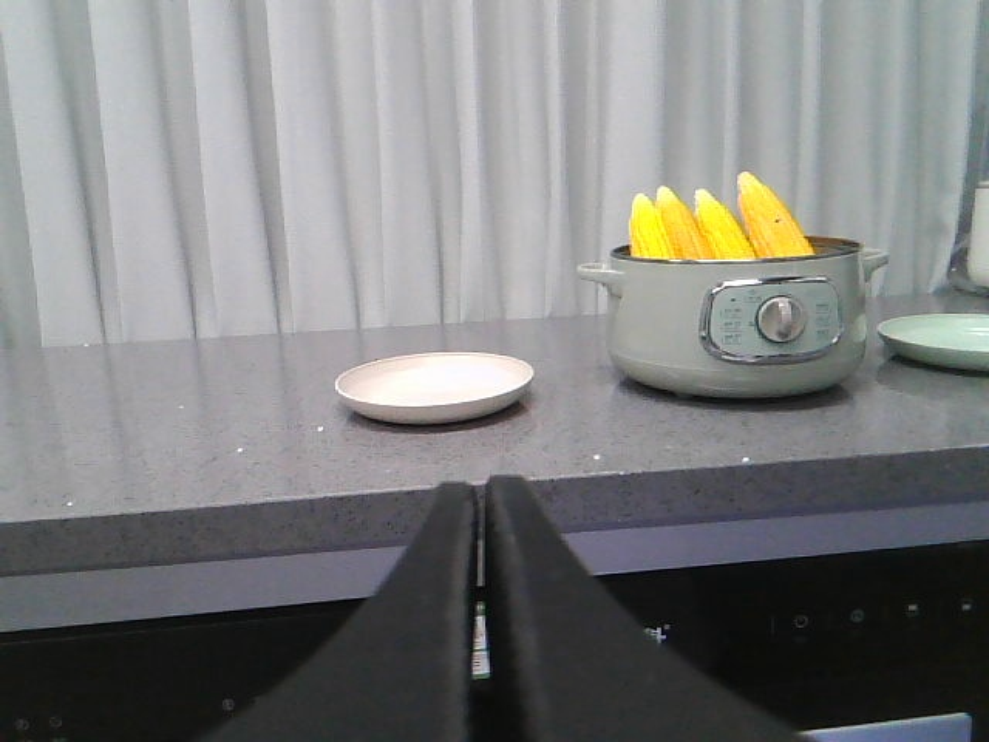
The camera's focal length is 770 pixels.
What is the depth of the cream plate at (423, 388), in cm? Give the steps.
True size ≈ 18.8 cm
Endpoints: (336, 388), (529, 388)
Size in pixels = 529 - 336 = 193 px
Distance from the camera = focal length · true size / size in pixels = 770 · 18.8 / 193 = 75.0 cm
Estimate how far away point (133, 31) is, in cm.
106.1
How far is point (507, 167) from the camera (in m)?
1.132
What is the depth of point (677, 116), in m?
1.137
